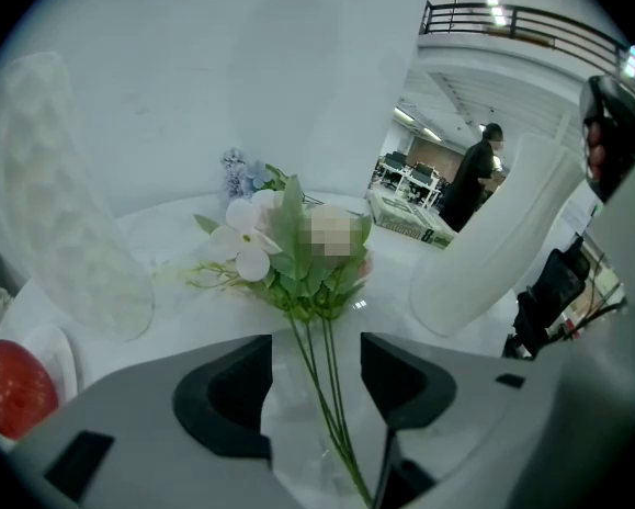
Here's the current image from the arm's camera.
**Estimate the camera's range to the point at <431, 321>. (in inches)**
Close to 7.2 in.

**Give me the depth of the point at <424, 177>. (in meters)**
Approximately 3.410 m.

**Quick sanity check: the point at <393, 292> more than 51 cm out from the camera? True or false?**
False.

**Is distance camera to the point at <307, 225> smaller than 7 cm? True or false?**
False.

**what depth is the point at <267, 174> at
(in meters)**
Close to 0.248 m.

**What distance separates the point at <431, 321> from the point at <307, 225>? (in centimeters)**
Straight line: 20.2 cm.

